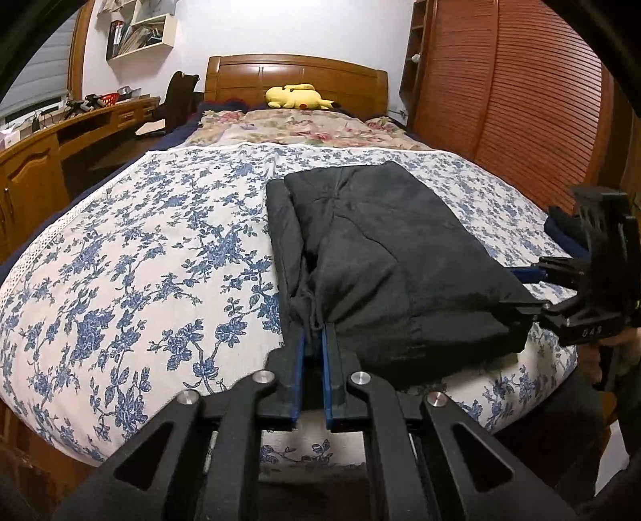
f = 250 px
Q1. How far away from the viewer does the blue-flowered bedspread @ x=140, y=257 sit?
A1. I'd say 9.7 inches.

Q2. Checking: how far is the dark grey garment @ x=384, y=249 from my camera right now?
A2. Approximately 7.3 inches.

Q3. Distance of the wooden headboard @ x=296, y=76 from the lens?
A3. Depth: 54.9 inches.

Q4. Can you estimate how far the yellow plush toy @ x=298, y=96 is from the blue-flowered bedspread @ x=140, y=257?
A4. About 62.4 inches apart.

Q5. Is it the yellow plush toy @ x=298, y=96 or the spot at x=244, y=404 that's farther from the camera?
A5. The farther one is the yellow plush toy @ x=298, y=96.

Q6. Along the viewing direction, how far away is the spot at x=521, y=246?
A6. Approximately 16.5 inches.

